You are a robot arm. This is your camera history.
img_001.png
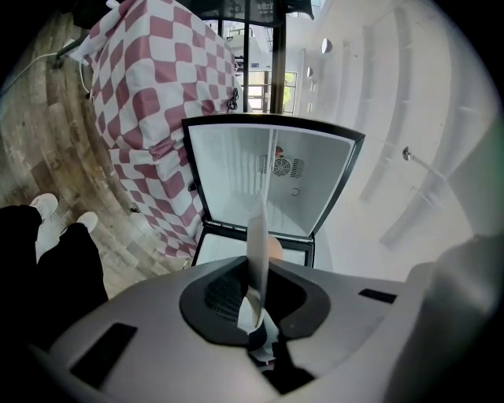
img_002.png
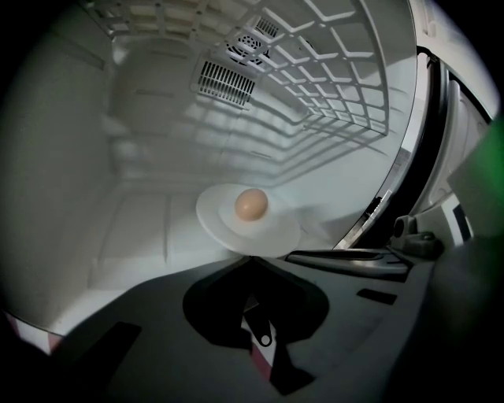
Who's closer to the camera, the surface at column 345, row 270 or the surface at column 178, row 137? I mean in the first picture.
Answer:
The surface at column 178, row 137
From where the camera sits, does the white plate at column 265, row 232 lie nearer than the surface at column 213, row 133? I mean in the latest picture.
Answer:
Yes
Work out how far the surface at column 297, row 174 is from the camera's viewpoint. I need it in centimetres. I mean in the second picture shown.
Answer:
24.2cm
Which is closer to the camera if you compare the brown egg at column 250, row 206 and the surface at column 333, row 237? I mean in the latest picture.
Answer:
The brown egg at column 250, row 206
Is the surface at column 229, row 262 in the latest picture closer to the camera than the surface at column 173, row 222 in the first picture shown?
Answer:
Yes
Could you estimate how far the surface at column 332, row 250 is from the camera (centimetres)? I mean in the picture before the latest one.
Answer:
177.9cm
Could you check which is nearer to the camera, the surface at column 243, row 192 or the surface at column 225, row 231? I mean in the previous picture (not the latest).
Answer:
The surface at column 225, row 231
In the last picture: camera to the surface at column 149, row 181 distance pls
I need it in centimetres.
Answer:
15.3cm
